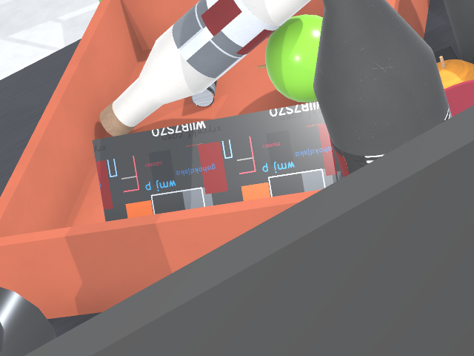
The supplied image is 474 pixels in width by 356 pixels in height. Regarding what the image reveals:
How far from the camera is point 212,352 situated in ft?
1.71

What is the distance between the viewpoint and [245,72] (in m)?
1.30

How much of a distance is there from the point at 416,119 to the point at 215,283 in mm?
359

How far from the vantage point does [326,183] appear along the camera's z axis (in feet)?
3.34

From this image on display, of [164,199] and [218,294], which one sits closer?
[218,294]

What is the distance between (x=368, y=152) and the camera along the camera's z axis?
855 mm

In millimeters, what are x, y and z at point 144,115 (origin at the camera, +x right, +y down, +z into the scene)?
(-81, -55, 1245)

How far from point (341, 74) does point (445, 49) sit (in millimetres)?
345

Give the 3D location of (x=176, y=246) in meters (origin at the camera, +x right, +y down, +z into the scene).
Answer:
(-0.043, 0.049, 1.020)

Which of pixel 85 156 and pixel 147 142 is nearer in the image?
pixel 147 142

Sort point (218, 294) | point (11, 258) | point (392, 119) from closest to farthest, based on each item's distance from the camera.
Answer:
1. point (218, 294)
2. point (392, 119)
3. point (11, 258)

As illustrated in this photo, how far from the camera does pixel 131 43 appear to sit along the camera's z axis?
4.505 feet

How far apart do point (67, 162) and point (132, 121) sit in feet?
0.25

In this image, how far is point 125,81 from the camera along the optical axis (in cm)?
134.6

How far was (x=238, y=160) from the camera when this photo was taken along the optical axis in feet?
3.41

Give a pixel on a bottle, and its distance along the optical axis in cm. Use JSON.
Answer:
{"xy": [196, 55], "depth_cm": 118.0}

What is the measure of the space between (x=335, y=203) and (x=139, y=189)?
0.55m

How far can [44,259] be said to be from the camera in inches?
41.45
